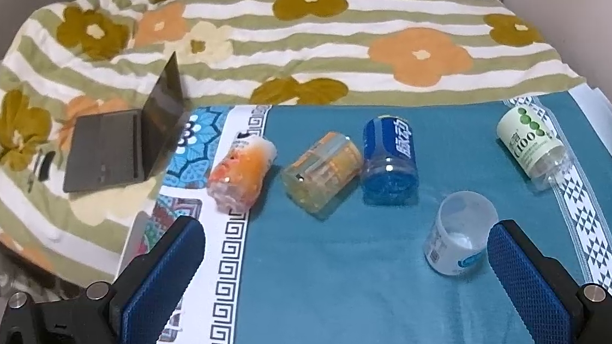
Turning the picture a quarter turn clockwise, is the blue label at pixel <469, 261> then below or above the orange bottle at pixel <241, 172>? below
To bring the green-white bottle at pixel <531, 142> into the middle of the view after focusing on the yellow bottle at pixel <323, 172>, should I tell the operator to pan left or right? right
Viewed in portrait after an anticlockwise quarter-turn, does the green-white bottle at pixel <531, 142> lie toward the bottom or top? top
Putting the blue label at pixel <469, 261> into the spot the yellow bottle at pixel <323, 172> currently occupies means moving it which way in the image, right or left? left
